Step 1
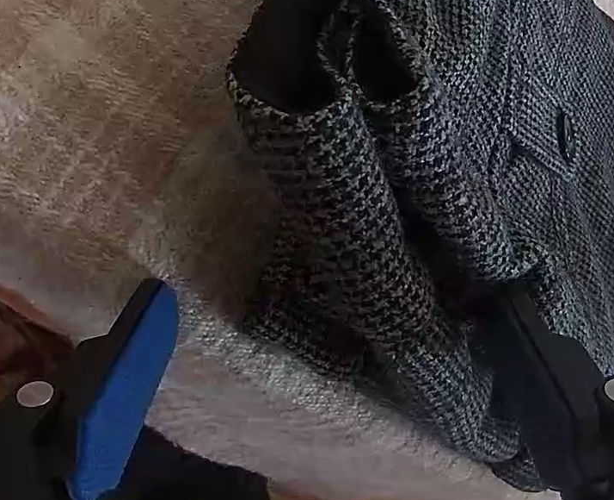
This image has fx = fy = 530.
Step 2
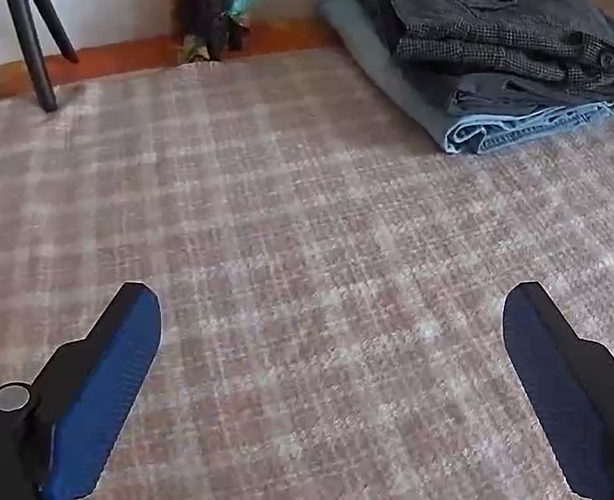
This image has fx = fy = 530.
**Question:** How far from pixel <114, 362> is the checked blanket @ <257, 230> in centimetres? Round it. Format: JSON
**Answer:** {"answer_cm": 24}

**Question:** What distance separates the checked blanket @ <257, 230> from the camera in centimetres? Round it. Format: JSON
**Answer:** {"answer_cm": 33}

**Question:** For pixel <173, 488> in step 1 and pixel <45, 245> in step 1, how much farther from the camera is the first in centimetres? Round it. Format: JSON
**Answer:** {"answer_cm": 32}

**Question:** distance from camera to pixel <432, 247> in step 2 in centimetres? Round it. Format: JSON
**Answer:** {"answer_cm": 33}

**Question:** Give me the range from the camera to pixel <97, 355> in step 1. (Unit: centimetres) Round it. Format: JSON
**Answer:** {"answer_cm": 9}

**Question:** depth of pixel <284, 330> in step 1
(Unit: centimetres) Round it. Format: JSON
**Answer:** {"answer_cm": 13}

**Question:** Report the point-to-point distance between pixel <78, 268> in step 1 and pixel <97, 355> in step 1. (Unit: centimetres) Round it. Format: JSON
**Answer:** {"answer_cm": 3}

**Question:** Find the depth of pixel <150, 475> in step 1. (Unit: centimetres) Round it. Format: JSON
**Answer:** {"answer_cm": 41}

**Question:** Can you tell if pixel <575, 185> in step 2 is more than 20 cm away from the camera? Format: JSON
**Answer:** {"answer": true}

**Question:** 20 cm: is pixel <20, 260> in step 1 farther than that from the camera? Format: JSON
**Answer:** {"answer": false}

